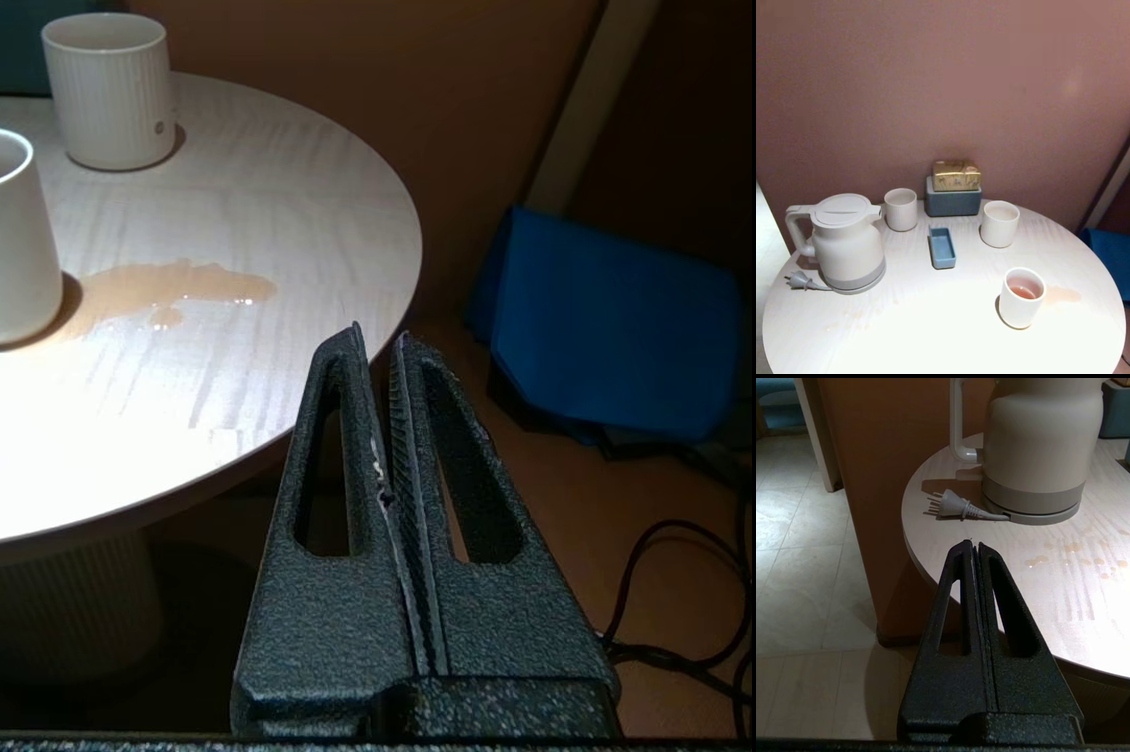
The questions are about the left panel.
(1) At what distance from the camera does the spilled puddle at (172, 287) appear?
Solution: Around 420 mm.
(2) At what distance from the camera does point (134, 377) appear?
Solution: Around 358 mm.
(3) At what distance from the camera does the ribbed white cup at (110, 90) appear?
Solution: Around 483 mm.
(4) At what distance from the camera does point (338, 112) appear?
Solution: Around 788 mm.
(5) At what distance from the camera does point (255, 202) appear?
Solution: Around 507 mm.
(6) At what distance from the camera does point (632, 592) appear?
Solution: Around 650 mm.
